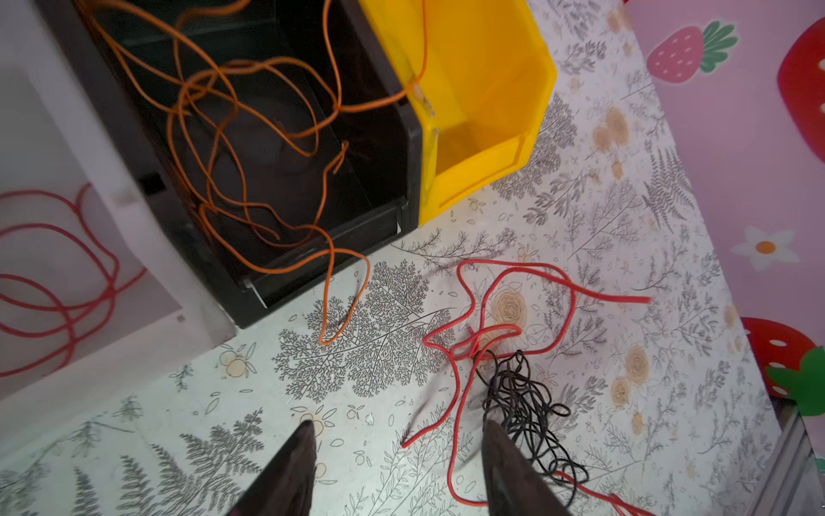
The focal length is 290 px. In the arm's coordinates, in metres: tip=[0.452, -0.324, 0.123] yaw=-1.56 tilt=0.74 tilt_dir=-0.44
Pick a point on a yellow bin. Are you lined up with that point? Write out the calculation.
Yellow bin: at (479, 101)
Going straight down, the gripper lands at: (337, 381)
Offset right in the picture ≈ 0.098 m
Offset up in the picture ≈ 0.199 m
Picture right, in the arm's axes = (cos(yaw), sin(yaw)) = (cos(-1.56), sin(-1.56)) = (0.011, -1.000)
Picture up, in the arm's axes = (-sin(yaw), cos(yaw)) = (1.000, 0.011)
Move = offset right * picture right + offset up * picture up = 0.098 * (0.011, -1.000) + 0.199 * (1.000, 0.011) = (0.200, -0.096) m
Goal = tip + move = (0.452, -0.324) + (0.200, -0.096) = (0.652, -0.420) m
Length of the move = sqrt(0.200^2 + (-0.096)^2) = 0.222 m
Lined up (within 0.02 m)? 0.222 >= 0.02, so no
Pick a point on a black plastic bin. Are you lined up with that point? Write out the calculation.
Black plastic bin: at (379, 164)
Going straight down, the gripper lands at: (337, 381)
Offset right in the picture ≈ 0.013 m
Offset up in the picture ≈ 0.126 m
Picture right, in the arm's axes = (cos(yaw), sin(yaw)) = (cos(-1.56), sin(-1.56)) = (0.011, -1.000)
Picture up, in the arm's axes = (-sin(yaw), cos(yaw)) = (1.000, 0.011)
Move = offset right * picture right + offset up * picture up = 0.013 * (0.011, -1.000) + 0.126 * (1.000, 0.011) = (0.126, -0.012) m
Goal = tip + move = (0.452, -0.324) + (0.126, -0.012) = (0.578, -0.336) m
Length of the move = sqrt(0.126^2 + (-0.012)^2) = 0.127 m
Lined up (within 0.02 m)? 0.127 >= 0.02, so no
